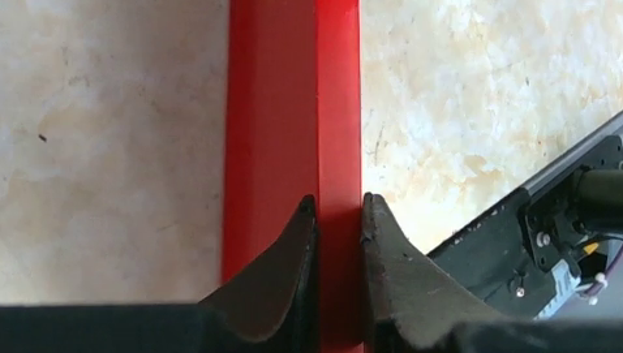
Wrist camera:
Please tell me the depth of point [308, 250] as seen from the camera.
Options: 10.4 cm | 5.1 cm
10.4 cm
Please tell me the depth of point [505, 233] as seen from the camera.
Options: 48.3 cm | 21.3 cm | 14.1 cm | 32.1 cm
48.3 cm
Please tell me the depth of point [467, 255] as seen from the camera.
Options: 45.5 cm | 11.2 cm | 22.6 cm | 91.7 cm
45.5 cm
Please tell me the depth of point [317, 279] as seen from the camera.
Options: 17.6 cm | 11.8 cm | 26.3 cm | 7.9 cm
11.8 cm
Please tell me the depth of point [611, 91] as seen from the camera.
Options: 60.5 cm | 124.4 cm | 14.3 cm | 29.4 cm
60.5 cm
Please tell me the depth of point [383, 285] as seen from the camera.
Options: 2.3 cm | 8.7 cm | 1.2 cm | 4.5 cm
8.7 cm
